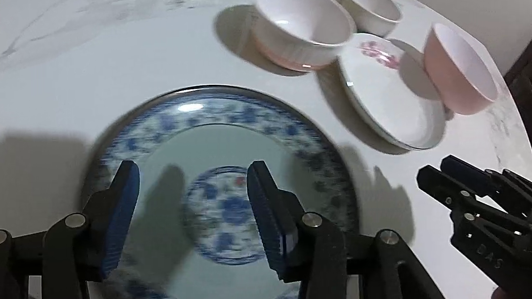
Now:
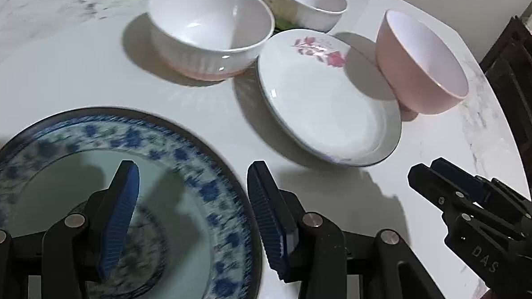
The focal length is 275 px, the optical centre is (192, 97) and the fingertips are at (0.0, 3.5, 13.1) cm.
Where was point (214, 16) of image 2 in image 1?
[298, 16]
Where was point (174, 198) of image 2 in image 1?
[285, 168]
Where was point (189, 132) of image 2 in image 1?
[298, 112]
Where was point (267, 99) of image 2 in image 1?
[348, 90]
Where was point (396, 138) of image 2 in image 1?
[442, 131]
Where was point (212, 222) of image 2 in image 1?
[318, 188]
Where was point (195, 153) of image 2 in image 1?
[304, 130]
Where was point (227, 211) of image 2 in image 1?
[332, 178]
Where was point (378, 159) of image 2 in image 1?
[429, 146]
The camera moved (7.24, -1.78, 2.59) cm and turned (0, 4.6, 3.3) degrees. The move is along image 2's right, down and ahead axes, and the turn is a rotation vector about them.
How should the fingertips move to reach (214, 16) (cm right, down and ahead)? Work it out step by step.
Same point in image 1: (298, 16)
Lens distortion: too large to triangulate
Depth ≈ 29.2 cm
Right of the camera ≈ 2.4 cm
Down from the camera ≈ -8.9 cm
Offset = (right, down, depth) − fingertips = (2.4, -8.9, 29.2) − (0.0, 3.5, 13.1) = (2.4, -12.4, 16.1) cm
Between the fingers? no
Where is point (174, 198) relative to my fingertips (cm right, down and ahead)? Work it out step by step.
Same point in image 1: (285, 168)
Lens distortion: too large to triangulate
Depth ≈ 17.9 cm
Right of the camera ≈ -1.3 cm
Down from the camera ≈ 7.0 cm
Offset = (right, down, depth) − fingertips = (-1.3, 7.0, 17.9) − (0.0, 3.5, 13.1) = (-1.3, 3.5, 4.8) cm
Between the fingers? no
